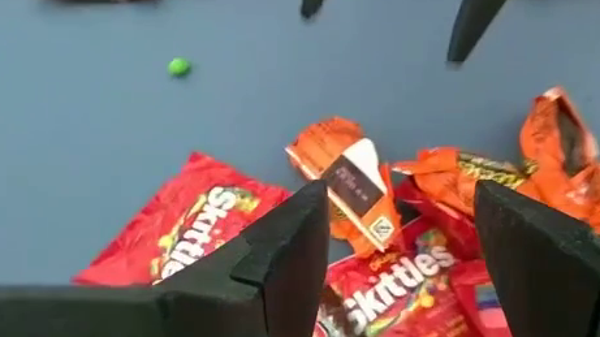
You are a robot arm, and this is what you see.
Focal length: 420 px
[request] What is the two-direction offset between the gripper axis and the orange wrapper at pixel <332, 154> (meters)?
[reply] The gripper should go 0.025 m to the left and 0.021 m down.
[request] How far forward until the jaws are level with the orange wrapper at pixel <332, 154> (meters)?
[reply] 0.086 m from the fingertips.
